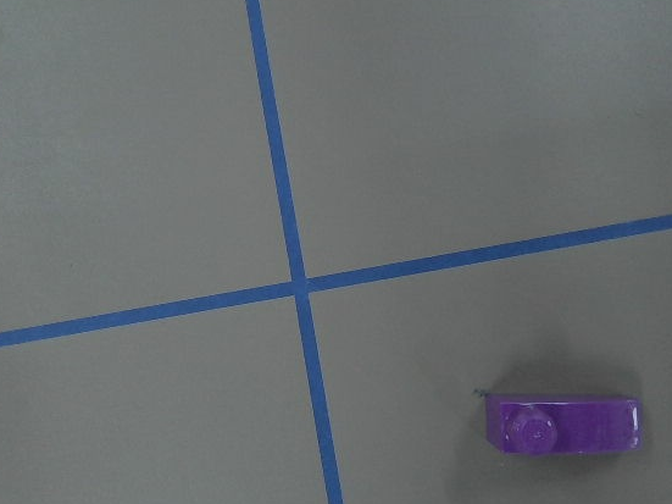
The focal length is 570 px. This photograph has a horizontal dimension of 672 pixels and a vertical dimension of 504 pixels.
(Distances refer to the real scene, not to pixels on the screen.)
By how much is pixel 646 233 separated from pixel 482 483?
0.20 meters

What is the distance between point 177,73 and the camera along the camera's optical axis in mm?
414

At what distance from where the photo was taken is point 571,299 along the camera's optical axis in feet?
1.27

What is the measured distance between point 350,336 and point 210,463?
0.419ft

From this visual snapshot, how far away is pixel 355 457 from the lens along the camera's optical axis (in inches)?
14.96

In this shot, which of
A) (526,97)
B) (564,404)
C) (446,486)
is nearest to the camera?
(564,404)

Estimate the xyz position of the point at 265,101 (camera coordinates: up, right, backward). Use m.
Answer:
(0.108, -0.051, -0.409)

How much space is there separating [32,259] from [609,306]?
403 mm

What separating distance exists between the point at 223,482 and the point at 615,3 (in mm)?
436

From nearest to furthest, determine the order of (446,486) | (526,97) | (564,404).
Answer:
(564,404)
(446,486)
(526,97)

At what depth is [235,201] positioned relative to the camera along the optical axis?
402mm

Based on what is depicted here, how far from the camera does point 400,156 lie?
40.2 centimetres

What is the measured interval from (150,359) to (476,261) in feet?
0.77

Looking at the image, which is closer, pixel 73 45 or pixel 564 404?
pixel 564 404

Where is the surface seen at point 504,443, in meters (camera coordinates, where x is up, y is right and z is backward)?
(-0.114, 0.100, -0.338)

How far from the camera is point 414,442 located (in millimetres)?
380

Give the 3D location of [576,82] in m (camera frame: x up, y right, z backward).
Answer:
(0.121, 0.171, -0.405)

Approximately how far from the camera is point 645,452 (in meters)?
0.38

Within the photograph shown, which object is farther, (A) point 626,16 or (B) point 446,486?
(A) point 626,16

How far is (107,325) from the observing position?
39.5 cm

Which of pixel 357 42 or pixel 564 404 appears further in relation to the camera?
pixel 357 42

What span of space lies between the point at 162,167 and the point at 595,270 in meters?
0.31

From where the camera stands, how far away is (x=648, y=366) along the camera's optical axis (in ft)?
1.25
